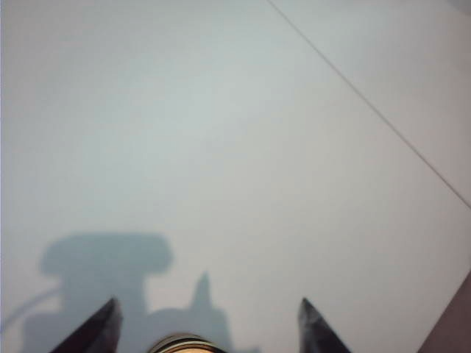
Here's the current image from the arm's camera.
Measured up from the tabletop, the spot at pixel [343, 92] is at 0.0 cm.
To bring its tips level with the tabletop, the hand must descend 16.8 cm.
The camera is 26.9 cm above the tabletop.
